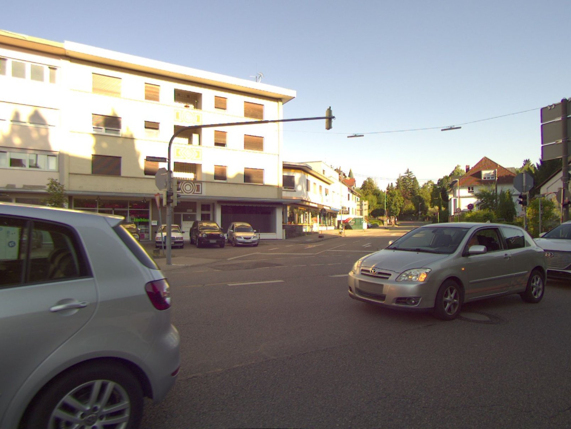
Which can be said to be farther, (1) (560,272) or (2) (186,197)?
(2) (186,197)

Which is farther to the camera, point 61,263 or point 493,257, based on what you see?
point 493,257

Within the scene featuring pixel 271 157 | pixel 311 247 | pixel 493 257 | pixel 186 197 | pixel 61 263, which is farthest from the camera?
pixel 271 157

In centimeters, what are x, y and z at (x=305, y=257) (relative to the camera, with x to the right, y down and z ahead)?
(81, 174, 1476)

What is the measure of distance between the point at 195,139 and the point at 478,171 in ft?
228

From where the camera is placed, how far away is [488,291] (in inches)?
239

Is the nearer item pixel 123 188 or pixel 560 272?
pixel 560 272

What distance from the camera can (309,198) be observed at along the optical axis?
42.8 m

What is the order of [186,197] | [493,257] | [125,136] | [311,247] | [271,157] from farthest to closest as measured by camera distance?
1. [271,157]
2. [186,197]
3. [125,136]
4. [311,247]
5. [493,257]

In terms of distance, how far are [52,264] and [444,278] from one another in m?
5.19

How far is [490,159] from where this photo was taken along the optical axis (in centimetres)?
7970

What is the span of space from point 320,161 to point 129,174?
33.5 m

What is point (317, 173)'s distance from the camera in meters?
45.0

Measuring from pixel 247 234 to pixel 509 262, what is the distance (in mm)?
18537

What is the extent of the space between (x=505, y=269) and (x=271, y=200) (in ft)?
83.5

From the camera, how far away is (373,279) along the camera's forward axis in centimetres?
558

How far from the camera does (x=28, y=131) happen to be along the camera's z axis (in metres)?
22.0

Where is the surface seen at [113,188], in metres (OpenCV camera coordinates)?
(-12.31, -1.81, 24.60)

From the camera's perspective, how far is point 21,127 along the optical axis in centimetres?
2184

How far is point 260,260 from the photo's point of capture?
14.1m

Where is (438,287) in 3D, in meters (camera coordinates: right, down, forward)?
(2.27, 1.05, 5.35)

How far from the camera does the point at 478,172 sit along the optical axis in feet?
254

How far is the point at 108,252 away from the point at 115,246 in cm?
6
